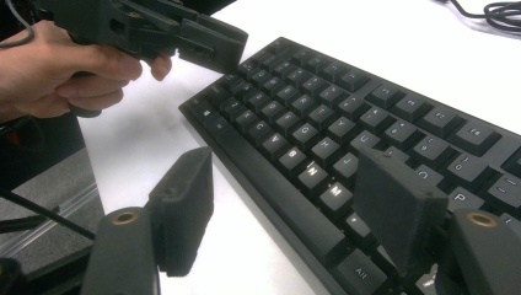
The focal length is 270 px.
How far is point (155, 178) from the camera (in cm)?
22.0
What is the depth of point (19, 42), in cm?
18.5
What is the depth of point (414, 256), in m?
0.07
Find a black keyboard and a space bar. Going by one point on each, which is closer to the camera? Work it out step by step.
Black keyboard: at (288, 117), depth ≈ 19.3 cm
Space bar: at (318, 234), depth ≈ 13.6 cm
Compare the depths: 13.6 < 19.3
Closer: space bar
